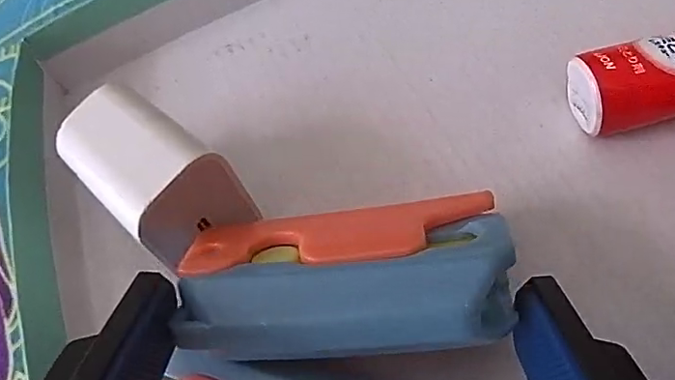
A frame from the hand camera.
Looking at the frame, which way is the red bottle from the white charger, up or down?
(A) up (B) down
A
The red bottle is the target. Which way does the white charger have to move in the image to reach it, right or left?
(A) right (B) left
A
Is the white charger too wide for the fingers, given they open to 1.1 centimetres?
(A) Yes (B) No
A
